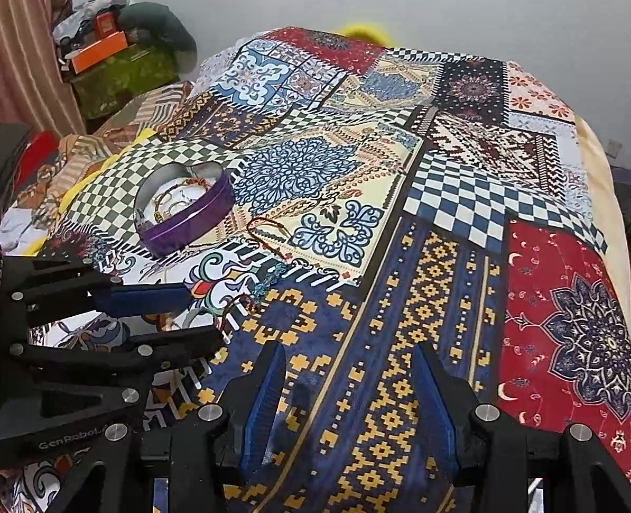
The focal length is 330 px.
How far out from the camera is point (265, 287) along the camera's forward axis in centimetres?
19.7

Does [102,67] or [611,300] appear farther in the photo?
[102,67]

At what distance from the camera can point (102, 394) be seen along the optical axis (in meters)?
0.089

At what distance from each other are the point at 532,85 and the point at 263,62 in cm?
52.8

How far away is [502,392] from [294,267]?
14.7cm

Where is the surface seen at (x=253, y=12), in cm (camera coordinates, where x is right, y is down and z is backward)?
(-31.3, -113.3, -118.9)

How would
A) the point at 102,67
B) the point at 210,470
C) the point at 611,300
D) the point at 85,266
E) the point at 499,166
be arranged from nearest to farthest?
the point at 210,470
the point at 85,266
the point at 611,300
the point at 499,166
the point at 102,67

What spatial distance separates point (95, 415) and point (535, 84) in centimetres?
76.2

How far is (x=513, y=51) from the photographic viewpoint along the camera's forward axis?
3.075 feet

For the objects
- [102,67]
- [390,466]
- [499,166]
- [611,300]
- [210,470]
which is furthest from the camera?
[102,67]

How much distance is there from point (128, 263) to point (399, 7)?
4.375ft

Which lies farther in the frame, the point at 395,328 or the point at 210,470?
the point at 395,328

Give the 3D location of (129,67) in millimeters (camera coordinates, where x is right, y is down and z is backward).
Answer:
(-926, -917, -1205)

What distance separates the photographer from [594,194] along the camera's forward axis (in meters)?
0.336

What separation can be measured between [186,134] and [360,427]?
48.5cm

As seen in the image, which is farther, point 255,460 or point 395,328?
point 395,328

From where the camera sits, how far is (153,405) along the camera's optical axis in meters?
0.143

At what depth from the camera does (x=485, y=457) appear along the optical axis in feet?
0.195

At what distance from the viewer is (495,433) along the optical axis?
6.4 centimetres

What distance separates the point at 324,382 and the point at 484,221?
0.586 feet

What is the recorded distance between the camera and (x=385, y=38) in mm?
1128

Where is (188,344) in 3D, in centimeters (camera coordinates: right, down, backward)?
(-6.4, 4.3, -15.0)

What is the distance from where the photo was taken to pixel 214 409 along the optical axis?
0.076 meters
